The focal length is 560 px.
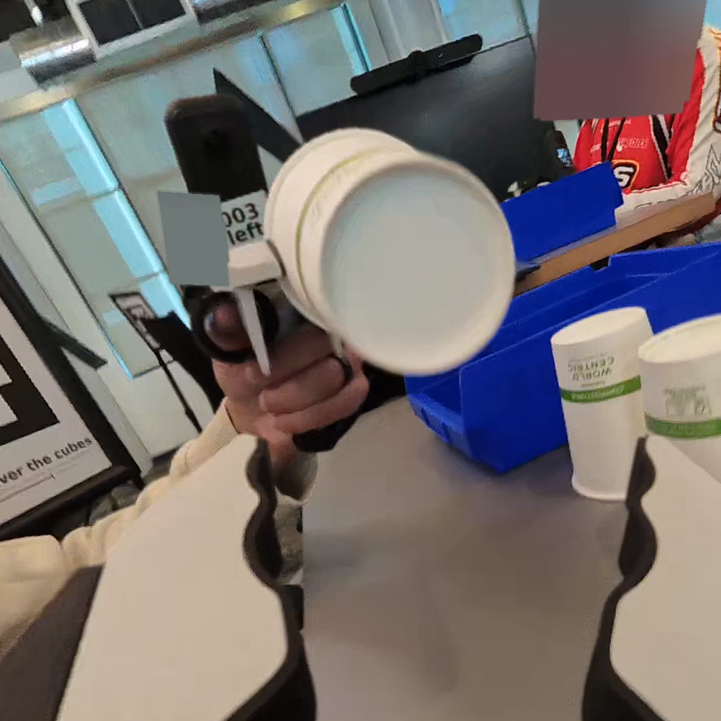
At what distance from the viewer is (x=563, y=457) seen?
1.450 ft

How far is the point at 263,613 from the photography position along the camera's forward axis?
76 millimetres

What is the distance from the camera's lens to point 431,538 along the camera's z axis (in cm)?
40.5

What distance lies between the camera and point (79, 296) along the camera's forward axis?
5201 millimetres

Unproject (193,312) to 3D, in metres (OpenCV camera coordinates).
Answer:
(-0.081, -0.017, 0.321)

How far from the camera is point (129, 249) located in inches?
209.62

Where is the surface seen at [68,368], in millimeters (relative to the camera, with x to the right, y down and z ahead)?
(-323, 27, 725)

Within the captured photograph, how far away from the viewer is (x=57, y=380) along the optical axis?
2.331ft

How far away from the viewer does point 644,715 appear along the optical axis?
54 mm

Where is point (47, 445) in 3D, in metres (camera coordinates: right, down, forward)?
(-0.329, 0.106, 0.670)

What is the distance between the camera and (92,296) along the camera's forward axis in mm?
5299

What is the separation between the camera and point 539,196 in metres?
0.98
